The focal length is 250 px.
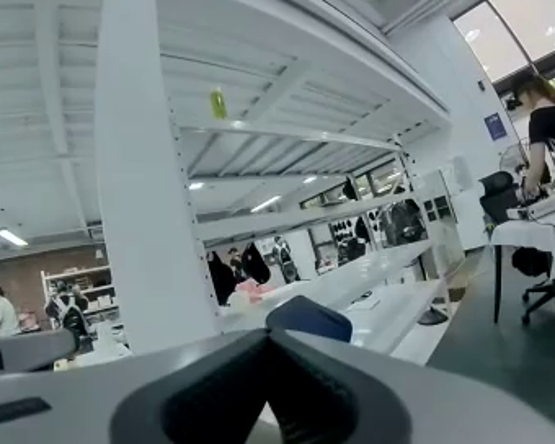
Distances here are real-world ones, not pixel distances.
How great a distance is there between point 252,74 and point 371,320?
7.527 feet

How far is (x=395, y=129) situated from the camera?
4406mm

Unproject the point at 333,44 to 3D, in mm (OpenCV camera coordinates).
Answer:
(439, -1355, 1615)

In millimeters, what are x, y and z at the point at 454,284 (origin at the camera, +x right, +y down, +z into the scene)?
(2248, 816, 2725)

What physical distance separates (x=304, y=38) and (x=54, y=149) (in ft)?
8.263

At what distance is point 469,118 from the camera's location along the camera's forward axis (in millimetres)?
3707

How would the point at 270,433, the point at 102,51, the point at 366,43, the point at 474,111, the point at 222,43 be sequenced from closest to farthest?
the point at 270,433
the point at 102,51
the point at 222,43
the point at 366,43
the point at 474,111

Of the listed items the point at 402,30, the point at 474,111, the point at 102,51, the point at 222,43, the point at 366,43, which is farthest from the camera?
the point at 402,30

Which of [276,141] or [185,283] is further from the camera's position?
[276,141]

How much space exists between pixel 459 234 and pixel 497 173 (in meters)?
2.879

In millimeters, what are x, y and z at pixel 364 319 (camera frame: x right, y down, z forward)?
(632, 707, 1683)

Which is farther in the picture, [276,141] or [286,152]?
[286,152]

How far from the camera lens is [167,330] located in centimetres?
54.9

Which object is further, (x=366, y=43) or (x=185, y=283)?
(x=366, y=43)

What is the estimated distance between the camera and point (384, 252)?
2.087 metres

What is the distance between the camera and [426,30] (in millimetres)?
3827

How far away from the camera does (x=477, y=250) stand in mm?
3700

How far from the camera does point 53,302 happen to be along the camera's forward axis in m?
2.282

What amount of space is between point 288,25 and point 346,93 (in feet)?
5.647

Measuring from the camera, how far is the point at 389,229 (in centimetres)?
280.9

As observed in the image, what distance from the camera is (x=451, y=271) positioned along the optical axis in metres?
3.267

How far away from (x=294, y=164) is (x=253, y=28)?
3.112 feet

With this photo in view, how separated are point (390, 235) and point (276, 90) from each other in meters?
2.068
